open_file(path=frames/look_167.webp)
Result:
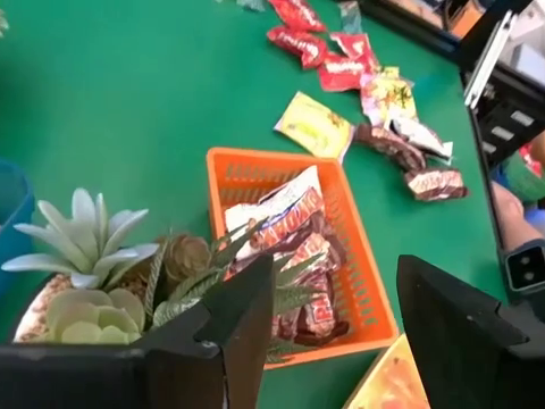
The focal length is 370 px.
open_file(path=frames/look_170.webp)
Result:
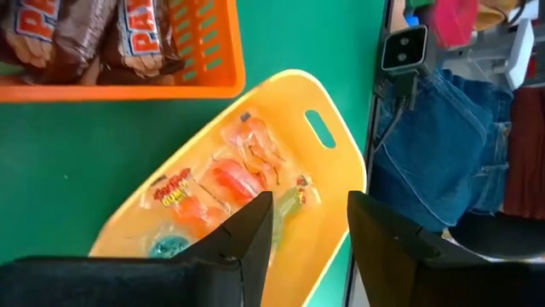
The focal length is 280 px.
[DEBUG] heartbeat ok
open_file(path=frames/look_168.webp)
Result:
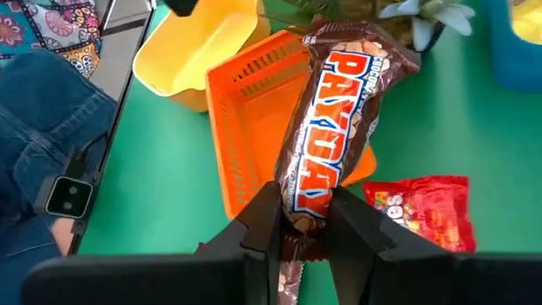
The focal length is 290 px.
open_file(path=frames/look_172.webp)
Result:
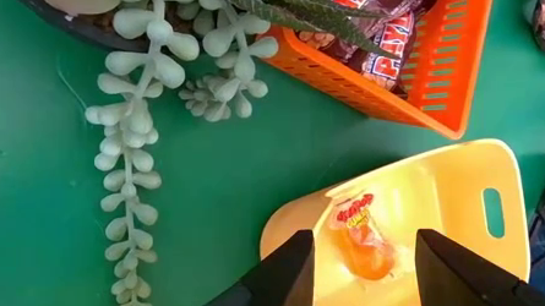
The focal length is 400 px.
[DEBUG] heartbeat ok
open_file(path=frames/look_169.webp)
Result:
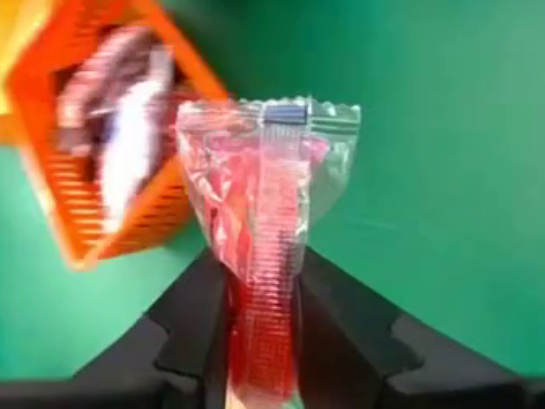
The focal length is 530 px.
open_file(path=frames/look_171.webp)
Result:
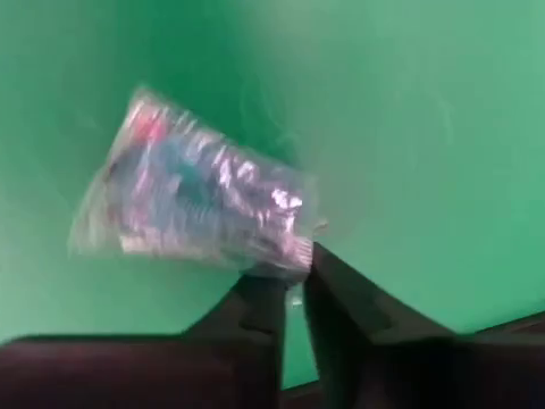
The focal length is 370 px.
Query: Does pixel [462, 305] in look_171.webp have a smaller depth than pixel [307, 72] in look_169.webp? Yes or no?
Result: yes
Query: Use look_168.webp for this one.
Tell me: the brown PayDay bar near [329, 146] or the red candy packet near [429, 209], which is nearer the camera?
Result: the brown PayDay bar
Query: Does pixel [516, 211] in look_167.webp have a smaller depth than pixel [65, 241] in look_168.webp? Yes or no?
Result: no
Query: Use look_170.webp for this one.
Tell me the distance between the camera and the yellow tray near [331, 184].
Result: approximately 196 mm
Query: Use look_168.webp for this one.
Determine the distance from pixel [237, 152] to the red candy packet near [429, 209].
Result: approximately 158 mm
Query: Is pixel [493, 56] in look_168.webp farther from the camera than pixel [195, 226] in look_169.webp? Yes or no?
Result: no
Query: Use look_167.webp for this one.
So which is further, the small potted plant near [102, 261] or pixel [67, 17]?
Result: pixel [67, 17]
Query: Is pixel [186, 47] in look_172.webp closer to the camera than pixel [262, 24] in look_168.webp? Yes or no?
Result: yes
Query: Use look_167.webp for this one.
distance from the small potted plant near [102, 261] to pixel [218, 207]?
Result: approximately 89 mm
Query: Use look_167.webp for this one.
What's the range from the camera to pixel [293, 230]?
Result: approximately 267 mm
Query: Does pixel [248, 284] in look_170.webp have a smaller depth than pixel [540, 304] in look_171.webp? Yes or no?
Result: yes
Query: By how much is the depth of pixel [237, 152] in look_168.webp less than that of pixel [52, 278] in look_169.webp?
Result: 83 mm
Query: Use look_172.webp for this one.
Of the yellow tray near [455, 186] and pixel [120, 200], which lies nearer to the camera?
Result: pixel [120, 200]
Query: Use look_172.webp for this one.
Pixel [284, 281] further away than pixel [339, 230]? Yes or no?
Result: no
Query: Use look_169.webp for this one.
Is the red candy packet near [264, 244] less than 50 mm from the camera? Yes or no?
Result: no
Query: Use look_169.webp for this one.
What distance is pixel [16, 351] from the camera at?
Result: approximately 349 mm
